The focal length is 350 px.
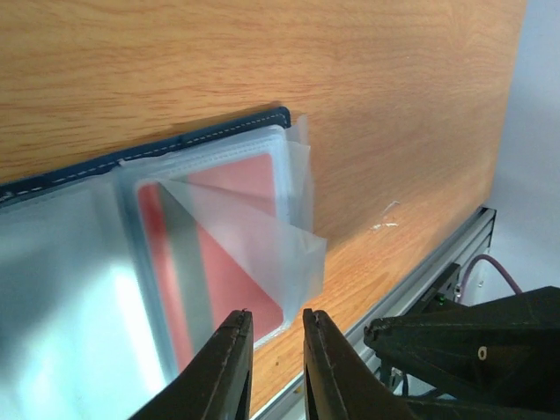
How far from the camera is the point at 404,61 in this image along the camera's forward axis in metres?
0.238

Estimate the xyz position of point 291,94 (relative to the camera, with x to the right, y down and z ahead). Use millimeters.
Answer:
(5, -54, 162)

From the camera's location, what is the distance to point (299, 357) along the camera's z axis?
220mm

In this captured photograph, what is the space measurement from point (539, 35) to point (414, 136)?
36.8cm

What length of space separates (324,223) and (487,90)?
0.331 metres

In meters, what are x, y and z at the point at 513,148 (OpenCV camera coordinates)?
(0.367, -0.097, 0.539)

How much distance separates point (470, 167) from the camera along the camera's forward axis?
1.389ft

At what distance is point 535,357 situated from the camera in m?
0.135

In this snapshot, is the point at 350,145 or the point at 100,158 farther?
the point at 350,145

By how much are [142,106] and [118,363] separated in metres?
0.086

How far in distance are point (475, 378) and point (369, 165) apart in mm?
134

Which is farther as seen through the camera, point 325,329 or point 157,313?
point 157,313

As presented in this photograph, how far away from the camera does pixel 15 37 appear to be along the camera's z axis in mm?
84

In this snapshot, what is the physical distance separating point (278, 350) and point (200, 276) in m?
0.097

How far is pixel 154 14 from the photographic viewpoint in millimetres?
108

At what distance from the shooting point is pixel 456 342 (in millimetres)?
139

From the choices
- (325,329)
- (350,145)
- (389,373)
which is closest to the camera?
(325,329)

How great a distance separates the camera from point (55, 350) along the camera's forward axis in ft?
0.319

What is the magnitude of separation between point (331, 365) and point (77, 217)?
0.078 m

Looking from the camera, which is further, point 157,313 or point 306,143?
point 306,143

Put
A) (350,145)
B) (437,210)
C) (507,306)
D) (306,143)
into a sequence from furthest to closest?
(437,210) → (350,145) → (306,143) → (507,306)

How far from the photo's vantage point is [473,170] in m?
0.436

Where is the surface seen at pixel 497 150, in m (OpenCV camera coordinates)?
(0.331, -0.091, 0.522)
